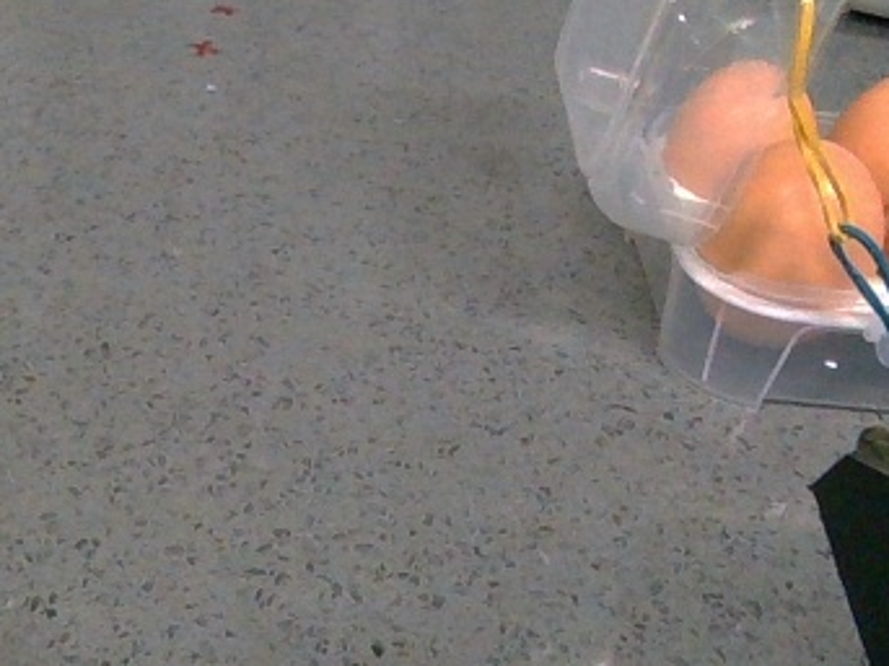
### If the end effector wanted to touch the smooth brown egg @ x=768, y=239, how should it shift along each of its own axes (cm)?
right by 10.0cm, down by 5.0cm, forward by 13.4cm

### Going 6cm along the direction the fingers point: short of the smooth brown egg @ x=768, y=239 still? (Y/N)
Y

